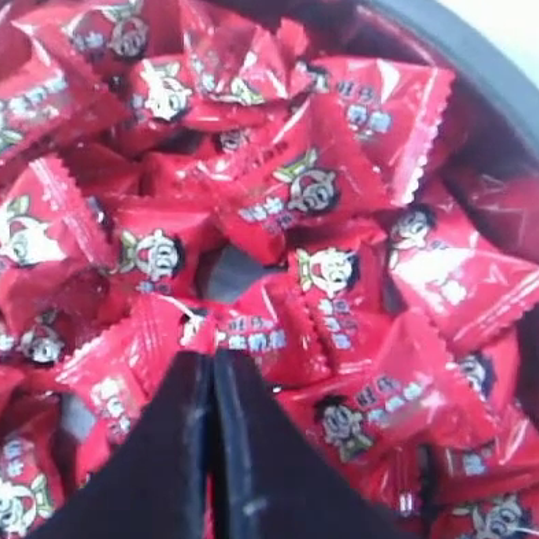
**Any idea how wide the red candy near (472, 288) is, in meters? Just the number.**
0.021

**Measure the red candy near (472, 288) for me, longest side. (in meters) Just the number.**
0.033

**Range to the red candy near (472, 288), in meters? Just the number.**
0.152

